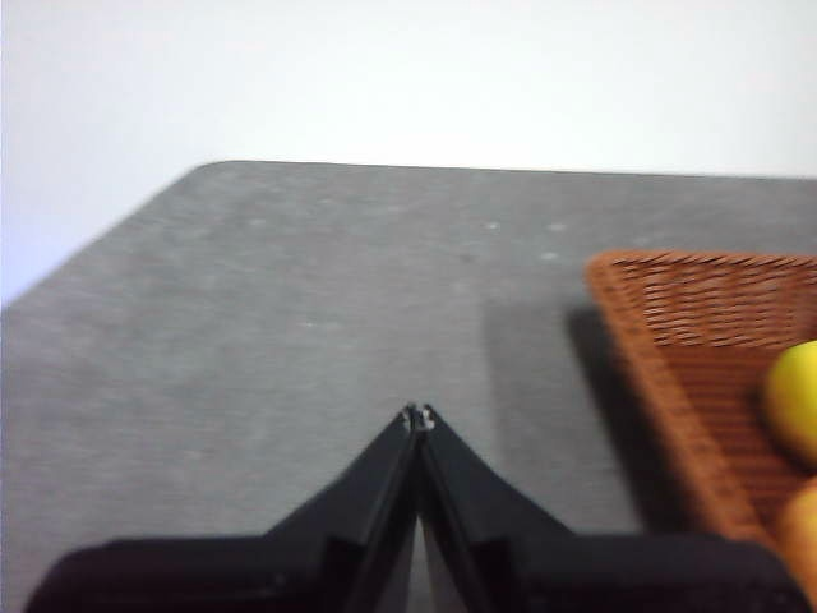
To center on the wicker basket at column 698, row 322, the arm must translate right.
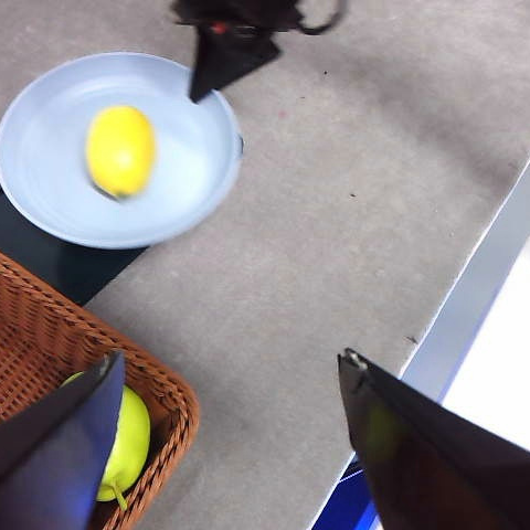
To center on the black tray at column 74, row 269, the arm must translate left.
